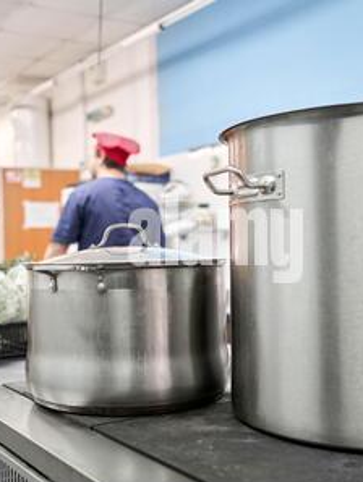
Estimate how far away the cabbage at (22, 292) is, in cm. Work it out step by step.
Endpoints: (16, 263), (25, 321)
True size ≈ 14.7 cm
Size in the image = √((25 - 16)² + (321 - 263)²) = 59 px
Focal length ≈ 640 px
Depth = focal length · true size / size in the image = 640 · 14.7 / 59 = 159.5 cm
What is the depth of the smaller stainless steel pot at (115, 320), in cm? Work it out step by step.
Endpoints: (26, 333), (227, 333)
True size ≈ 28.7 cm
Size in the image = 227 - 26 = 201 px
Depth = focal length · true size / size in the image = 640 · 28.7 / 201 = 91.4 cm
